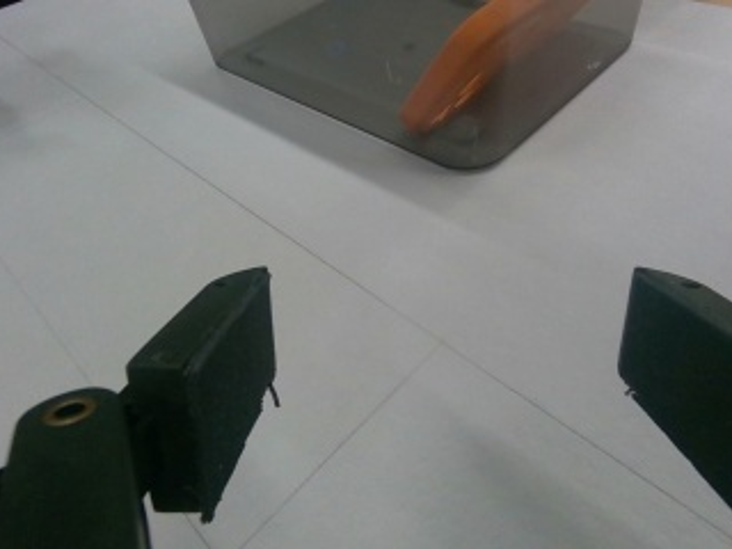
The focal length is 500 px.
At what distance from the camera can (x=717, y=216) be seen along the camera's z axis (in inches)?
7.42

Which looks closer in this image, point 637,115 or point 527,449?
point 527,449

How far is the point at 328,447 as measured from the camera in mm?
156

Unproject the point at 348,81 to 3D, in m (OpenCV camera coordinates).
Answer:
(-0.010, -0.115, 0.296)

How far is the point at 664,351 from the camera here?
0.274 feet

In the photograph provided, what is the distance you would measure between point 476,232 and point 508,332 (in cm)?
5.0

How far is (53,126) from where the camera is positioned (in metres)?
0.320

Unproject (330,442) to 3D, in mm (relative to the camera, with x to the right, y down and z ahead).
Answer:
(-11, 53, 157)

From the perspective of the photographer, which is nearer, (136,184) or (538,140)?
(538,140)

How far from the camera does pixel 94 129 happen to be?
0.310 metres

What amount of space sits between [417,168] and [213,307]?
0.557ft

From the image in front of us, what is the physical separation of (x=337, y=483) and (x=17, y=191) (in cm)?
24.4

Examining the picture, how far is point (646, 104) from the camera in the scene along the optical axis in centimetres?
24.2

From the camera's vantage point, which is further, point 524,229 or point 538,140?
point 538,140

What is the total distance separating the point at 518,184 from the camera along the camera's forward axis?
21.8 centimetres

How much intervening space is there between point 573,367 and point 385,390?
62 millimetres

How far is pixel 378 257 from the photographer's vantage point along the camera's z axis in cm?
20.4
